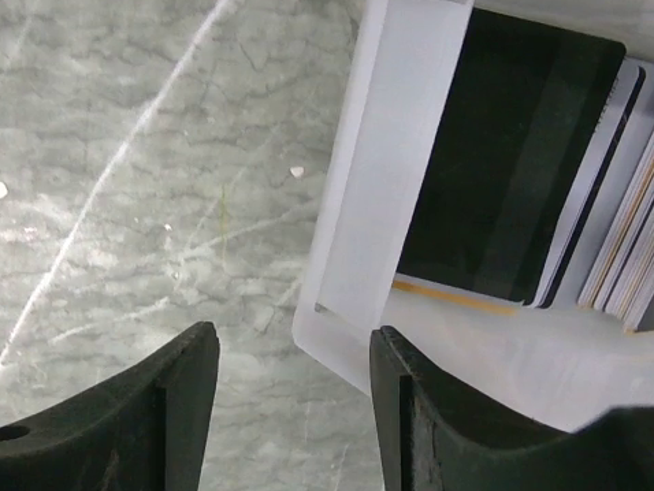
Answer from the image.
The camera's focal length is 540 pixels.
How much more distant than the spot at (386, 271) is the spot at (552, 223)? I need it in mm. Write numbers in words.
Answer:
Forty-two millimetres.
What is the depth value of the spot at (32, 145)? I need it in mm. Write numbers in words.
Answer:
One hundred sixty-six millimetres.
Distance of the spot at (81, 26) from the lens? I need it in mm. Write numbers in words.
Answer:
One hundred fifty-six millimetres.
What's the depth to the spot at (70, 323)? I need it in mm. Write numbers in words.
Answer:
One hundred ninety millimetres.
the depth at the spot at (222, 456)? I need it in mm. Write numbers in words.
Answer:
Two hundred twenty-three millimetres.
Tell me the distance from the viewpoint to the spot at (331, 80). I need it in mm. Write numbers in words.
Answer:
One hundred seventy-three millimetres.
